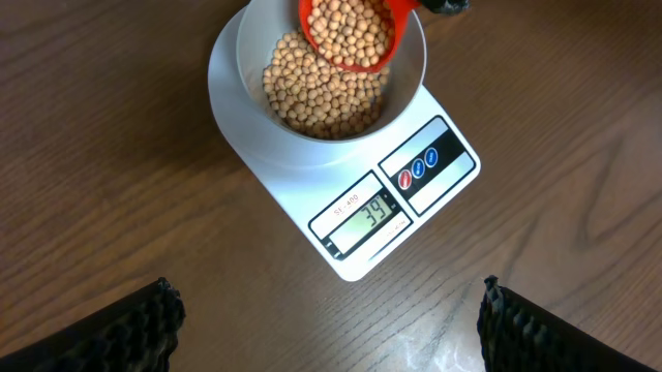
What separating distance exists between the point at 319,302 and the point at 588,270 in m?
0.24

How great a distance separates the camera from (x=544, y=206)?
0.30 metres

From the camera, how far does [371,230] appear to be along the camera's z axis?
0.27 meters

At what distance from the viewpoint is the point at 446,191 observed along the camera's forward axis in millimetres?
276

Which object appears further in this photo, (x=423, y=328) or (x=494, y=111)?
(x=494, y=111)

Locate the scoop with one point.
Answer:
(309, 30)

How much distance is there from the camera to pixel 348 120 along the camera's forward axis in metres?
0.24

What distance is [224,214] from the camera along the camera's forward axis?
0.28 metres

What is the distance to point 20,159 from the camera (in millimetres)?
268

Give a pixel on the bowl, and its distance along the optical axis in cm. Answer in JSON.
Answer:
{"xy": [248, 52], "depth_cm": 21.8}

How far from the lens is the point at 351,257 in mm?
263

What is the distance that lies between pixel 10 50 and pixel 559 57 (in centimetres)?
48.1

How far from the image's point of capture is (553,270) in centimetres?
29.2

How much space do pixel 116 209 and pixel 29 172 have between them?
7.6cm

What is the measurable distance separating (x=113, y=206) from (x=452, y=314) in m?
0.29

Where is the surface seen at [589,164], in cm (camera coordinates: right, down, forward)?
(23.3, -2.1, 30.4)

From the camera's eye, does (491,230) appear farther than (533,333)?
Yes

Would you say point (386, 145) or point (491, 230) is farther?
point (491, 230)

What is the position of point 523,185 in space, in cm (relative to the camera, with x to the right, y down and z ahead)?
(16.9, -0.2, 29.7)
